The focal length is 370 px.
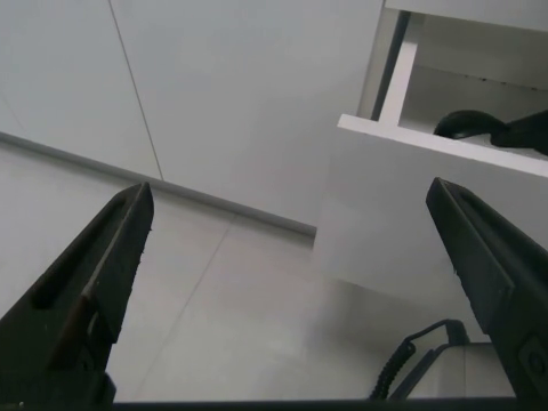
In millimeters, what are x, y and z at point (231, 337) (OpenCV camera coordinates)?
(-80, 242, 676)

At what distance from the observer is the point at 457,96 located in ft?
1.982

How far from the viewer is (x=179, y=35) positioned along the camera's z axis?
0.528 metres

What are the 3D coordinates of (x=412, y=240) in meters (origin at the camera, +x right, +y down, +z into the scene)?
(0.131, 0.033, 0.357)

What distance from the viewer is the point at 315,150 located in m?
0.582

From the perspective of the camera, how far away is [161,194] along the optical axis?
2.908ft

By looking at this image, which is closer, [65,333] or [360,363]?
[65,333]

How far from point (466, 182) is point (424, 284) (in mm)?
151

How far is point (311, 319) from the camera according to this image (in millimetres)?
699

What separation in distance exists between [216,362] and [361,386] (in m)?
0.252

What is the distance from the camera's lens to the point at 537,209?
286mm

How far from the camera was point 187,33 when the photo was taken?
520 millimetres

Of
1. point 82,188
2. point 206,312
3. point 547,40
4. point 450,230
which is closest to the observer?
point 450,230

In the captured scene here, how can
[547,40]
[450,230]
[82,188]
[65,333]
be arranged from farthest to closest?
[82,188], [547,40], [450,230], [65,333]

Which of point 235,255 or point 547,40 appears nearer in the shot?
point 547,40

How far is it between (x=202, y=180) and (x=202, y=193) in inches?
3.56

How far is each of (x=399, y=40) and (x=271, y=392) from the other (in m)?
0.561

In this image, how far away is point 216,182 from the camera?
0.725 m

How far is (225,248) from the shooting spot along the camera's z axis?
791 mm

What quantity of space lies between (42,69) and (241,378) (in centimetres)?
67.0

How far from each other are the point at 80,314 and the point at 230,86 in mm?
520

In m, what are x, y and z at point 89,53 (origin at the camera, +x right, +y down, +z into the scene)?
(-0.308, -0.254, 0.613)

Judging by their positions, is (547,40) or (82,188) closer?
(547,40)
